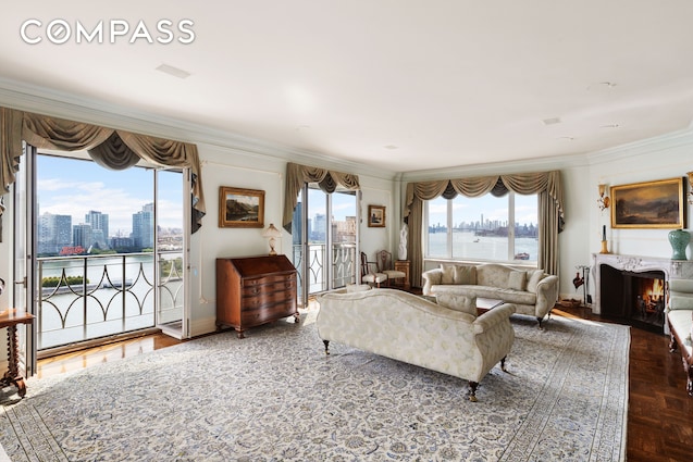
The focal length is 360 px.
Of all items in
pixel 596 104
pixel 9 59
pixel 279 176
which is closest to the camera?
pixel 9 59

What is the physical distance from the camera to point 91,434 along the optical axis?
2.40 m

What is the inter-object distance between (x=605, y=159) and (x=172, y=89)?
641 centimetres

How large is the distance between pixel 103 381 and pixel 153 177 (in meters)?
2.59

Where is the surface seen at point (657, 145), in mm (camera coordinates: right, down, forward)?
(4472, -1235, 5150)

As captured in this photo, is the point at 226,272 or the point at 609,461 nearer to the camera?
the point at 609,461

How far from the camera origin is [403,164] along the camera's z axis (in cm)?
721

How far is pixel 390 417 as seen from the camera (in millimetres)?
2611

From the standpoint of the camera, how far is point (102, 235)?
5.89 meters

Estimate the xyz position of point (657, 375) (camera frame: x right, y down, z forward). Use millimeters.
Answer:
(2920, 1358, 3363)

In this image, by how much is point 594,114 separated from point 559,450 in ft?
11.5

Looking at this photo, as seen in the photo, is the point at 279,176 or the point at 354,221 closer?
the point at 279,176

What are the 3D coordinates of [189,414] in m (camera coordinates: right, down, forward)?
(-1.16, 1.36, 2.66)

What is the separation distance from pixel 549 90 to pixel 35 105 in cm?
478

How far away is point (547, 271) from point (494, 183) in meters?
1.90

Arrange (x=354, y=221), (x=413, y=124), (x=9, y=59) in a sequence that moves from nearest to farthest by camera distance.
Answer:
(x=9, y=59) → (x=413, y=124) → (x=354, y=221)

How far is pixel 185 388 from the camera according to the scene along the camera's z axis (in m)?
3.09

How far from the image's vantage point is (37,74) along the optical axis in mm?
2998

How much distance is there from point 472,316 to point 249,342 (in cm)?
269

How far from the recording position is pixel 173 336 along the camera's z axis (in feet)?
14.9

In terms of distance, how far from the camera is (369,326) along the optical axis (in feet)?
11.3

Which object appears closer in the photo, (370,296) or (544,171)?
(370,296)

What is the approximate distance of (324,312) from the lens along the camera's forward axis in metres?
3.82
